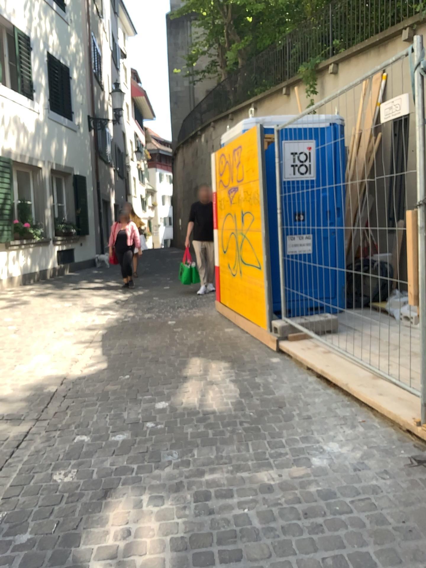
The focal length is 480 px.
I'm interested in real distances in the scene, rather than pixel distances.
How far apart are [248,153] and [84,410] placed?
2.87 m

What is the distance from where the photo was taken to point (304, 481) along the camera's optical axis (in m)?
2.34

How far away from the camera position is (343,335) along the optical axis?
4348 millimetres

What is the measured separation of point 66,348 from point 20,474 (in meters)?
2.50

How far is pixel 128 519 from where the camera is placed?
6.96 feet

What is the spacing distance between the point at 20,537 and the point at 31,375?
230 cm

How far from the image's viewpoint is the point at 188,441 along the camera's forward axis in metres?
2.83

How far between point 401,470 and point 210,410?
1301 millimetres

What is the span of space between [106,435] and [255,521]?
126 cm

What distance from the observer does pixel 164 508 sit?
2188 mm

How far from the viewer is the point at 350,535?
194cm

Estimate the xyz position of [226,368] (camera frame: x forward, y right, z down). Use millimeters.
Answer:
(4141, 107, 743)

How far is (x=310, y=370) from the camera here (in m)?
3.91

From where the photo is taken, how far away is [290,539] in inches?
76.1

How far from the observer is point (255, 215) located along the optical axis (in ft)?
16.0

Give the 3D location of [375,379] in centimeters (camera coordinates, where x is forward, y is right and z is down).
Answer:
(321, 108, 65)

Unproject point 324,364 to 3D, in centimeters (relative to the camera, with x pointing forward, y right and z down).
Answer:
(375, 86, 64)
